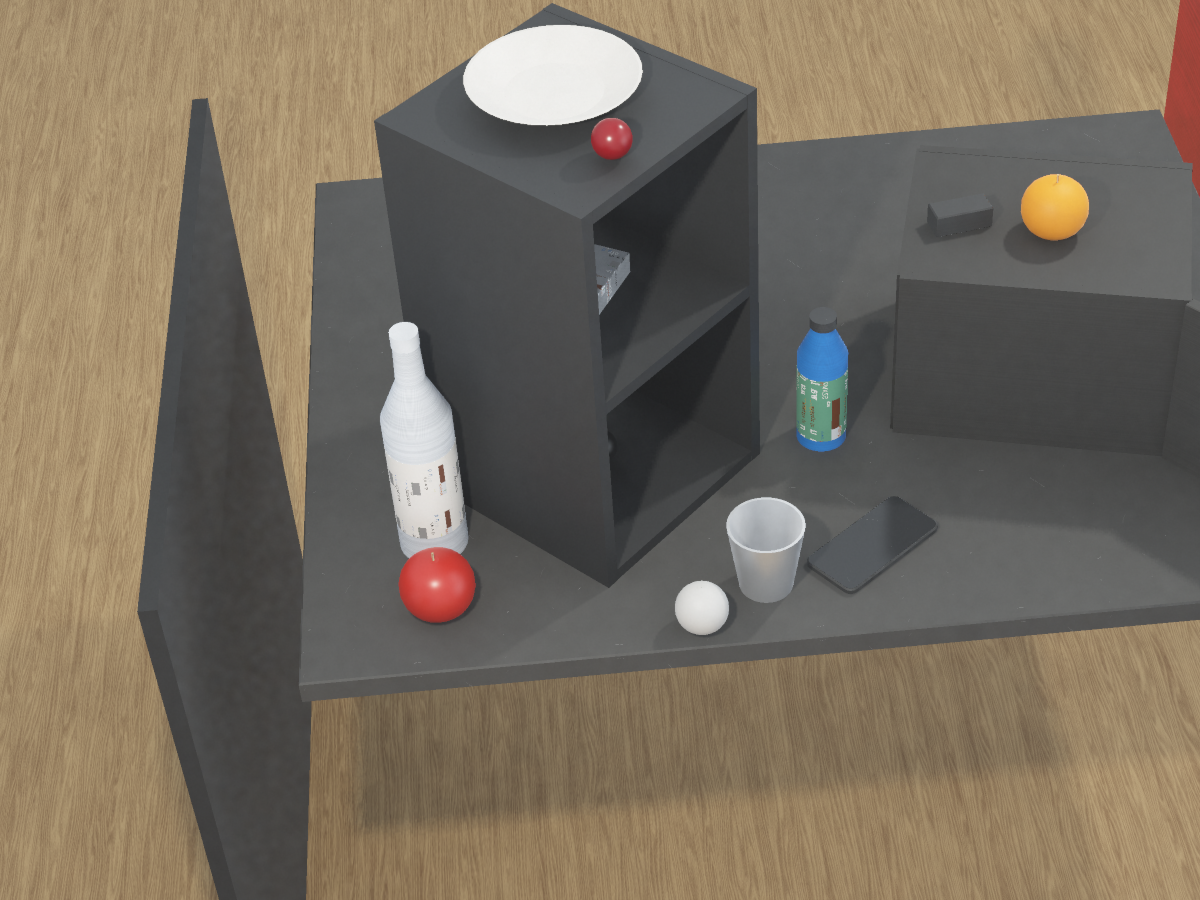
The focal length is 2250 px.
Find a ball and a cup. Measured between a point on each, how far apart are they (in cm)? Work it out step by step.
Ball: at (701, 607), depth ≈ 232.8 cm
Cup: at (766, 547), depth ≈ 242.0 cm
Difference across the image ≈ 9.4 cm
Depth difference = 242.0 - 232.8 = 9.2 cm
Total distance = √(difference across the image² + depth difference²) = √(9.4² + 9.2²) = 13.2 cm
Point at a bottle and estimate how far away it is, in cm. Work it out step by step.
Pixel: (822, 384)
Opposite edges: (797, 378), (847, 379)
Apparent span = √((847 - 797)² + (379 - 378)²) = 50 px
True span ≈ 5.5 cm
Depth = focal length × true span / apparent span = 2250 × 5.5 / 50 = 247.5 cm
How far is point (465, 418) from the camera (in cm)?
242.6
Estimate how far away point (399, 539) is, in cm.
248.0
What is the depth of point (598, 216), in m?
2.108
